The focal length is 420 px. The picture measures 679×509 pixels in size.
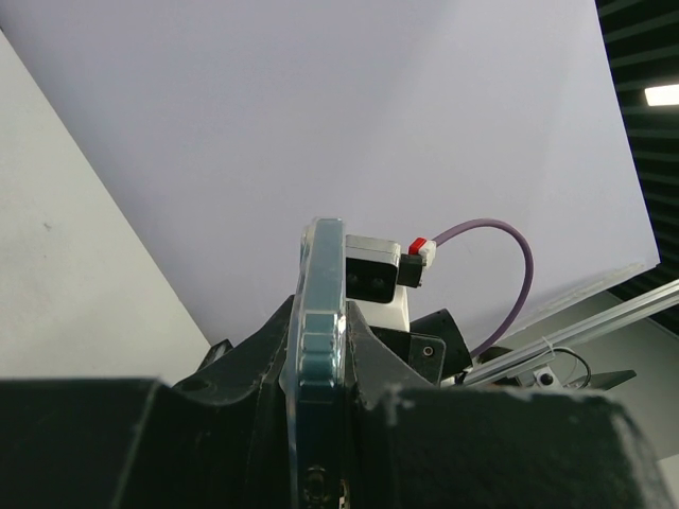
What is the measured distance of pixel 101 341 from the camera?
55.8 centimetres

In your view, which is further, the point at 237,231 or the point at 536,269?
the point at 536,269

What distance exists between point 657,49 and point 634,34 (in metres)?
0.138

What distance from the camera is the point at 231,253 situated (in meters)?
0.826

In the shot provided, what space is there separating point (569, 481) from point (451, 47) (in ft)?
2.790

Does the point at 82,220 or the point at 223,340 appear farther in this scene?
the point at 223,340

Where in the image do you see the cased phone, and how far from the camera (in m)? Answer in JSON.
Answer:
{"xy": [320, 266], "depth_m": 0.107}

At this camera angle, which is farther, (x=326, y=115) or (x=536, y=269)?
(x=536, y=269)

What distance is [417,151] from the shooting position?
2.642ft

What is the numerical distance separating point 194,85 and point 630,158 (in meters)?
0.867

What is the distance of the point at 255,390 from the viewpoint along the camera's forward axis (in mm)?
71

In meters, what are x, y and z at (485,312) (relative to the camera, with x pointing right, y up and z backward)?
(0.326, -0.117, -0.918)

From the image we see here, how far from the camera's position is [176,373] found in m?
0.678

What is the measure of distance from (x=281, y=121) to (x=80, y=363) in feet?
1.661

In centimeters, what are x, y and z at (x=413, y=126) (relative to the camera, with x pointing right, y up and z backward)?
(14.4, 25.2, -79.1)

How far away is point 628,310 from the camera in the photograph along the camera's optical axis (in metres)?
0.806

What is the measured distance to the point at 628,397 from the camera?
8.726ft

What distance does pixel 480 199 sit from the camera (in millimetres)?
843
